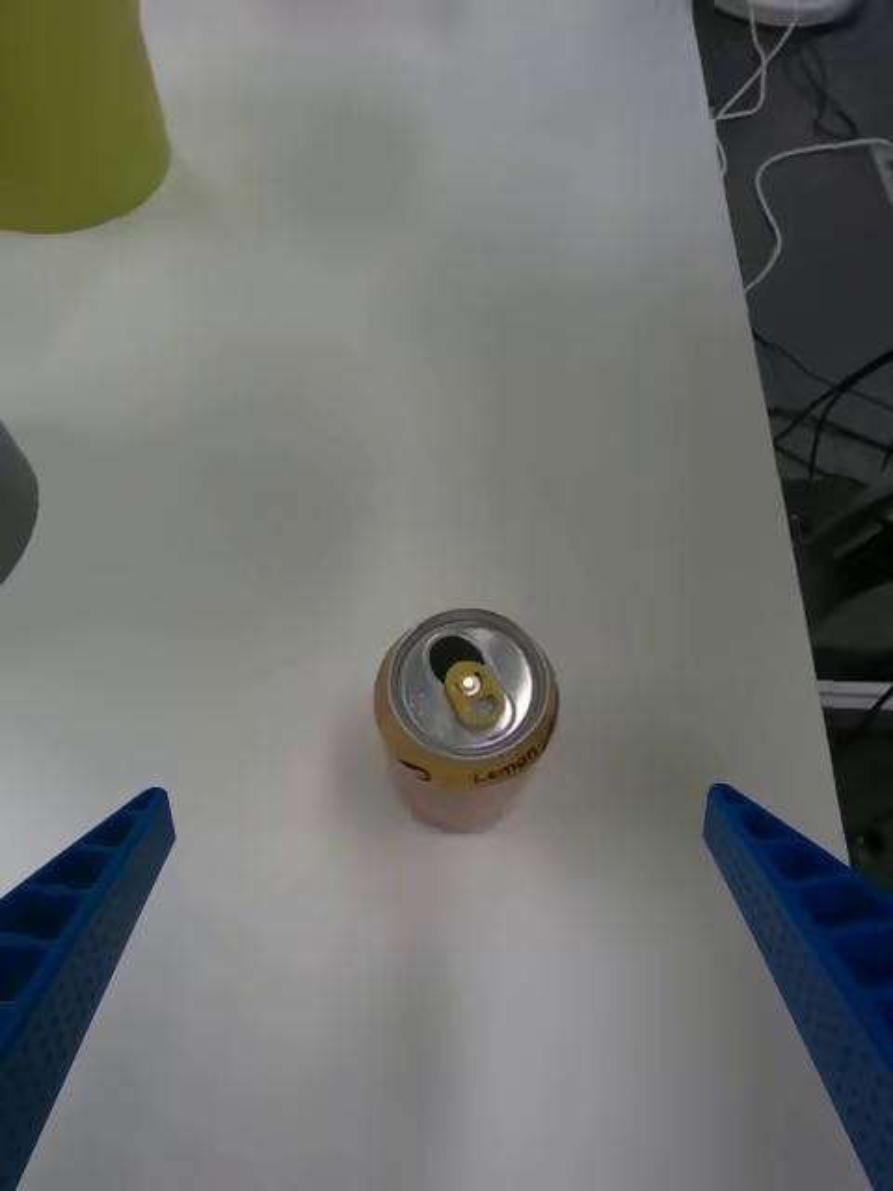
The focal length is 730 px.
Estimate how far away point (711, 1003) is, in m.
0.316
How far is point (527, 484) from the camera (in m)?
0.438
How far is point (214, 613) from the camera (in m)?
0.397
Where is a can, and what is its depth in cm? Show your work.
Location: (460, 717)
Edges: (384, 743), (556, 694)
Span in pixels = √((556 - 384)² + (743 - 694)²) = 179 px
Physical span ≈ 6.1 cm
Depth = focal length · physical span / span in pixels = 730 · 6.1 / 179 = 24.9 cm
